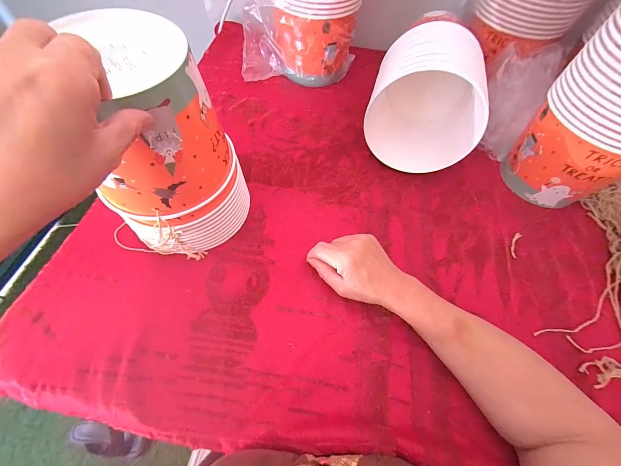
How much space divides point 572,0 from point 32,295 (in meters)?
0.877

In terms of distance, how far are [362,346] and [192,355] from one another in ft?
0.676

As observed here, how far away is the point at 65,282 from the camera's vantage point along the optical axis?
35.2 centimetres

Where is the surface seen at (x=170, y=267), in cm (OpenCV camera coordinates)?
(-19.2, 4.7, 37.1)

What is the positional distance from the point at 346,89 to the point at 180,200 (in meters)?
0.462

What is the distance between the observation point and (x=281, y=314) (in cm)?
34.9

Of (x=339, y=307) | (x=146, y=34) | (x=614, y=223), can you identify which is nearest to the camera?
(x=146, y=34)

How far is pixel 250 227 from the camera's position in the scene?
1.325 ft

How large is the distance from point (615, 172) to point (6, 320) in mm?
801

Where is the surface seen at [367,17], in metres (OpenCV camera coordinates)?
(0.163, -0.612, 0.767)

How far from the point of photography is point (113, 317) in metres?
0.337

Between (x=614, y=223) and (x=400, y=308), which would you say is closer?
(x=400, y=308)

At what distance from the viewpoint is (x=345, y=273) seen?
322 mm

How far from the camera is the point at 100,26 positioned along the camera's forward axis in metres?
0.249

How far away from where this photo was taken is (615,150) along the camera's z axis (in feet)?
1.105

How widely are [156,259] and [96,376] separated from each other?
14.7 centimetres

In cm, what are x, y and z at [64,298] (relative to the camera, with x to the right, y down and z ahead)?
(-31.2, 8.3, 34.2)

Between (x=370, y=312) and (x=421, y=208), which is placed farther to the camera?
(x=421, y=208)

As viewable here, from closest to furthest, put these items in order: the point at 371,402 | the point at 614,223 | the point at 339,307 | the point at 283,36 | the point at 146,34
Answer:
1. the point at 146,34
2. the point at 371,402
3. the point at 339,307
4. the point at 614,223
5. the point at 283,36

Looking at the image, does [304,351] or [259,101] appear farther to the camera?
[259,101]

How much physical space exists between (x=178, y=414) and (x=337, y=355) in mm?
186

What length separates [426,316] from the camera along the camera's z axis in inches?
12.01

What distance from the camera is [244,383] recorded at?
308 mm
